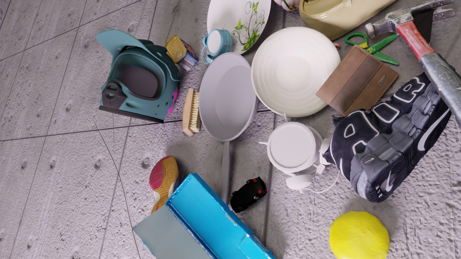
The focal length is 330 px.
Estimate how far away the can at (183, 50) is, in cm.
93.1
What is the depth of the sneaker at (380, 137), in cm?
54.6
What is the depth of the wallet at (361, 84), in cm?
61.4
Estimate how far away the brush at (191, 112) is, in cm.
84.1
